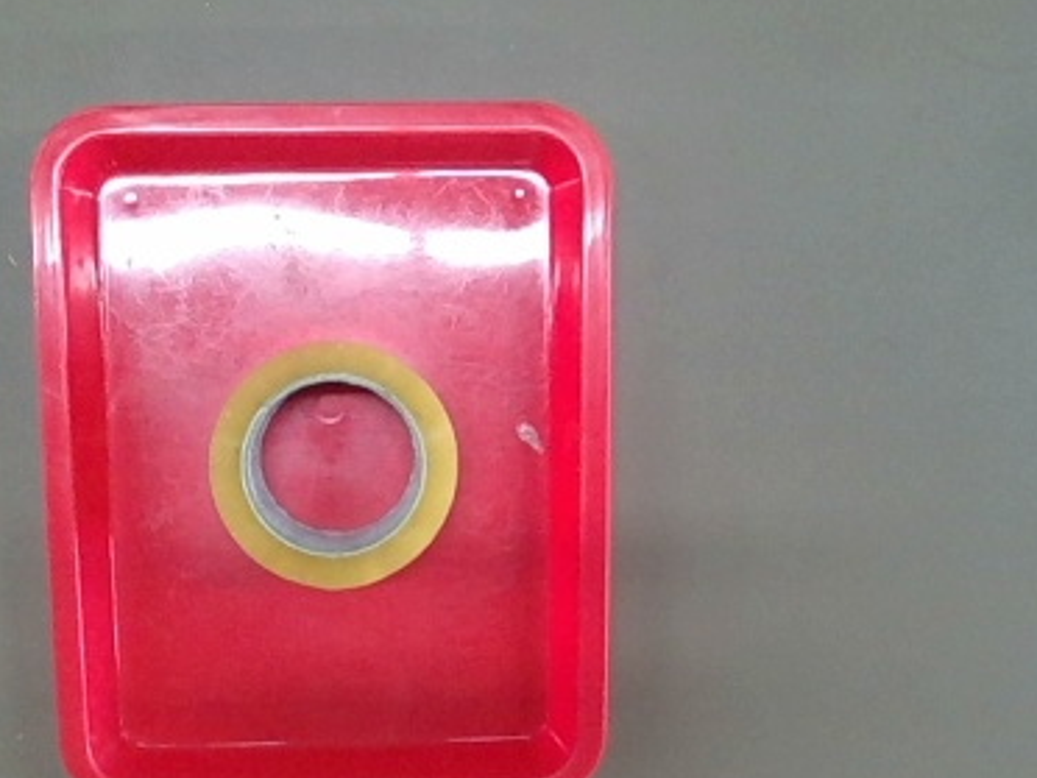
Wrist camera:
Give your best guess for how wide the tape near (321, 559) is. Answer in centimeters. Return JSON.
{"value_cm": 11.0}
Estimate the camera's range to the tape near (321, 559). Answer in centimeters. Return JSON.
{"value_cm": 48.7}
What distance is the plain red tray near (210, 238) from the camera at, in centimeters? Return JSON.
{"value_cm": 51.7}
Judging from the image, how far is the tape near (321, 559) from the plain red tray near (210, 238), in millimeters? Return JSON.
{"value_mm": 165}
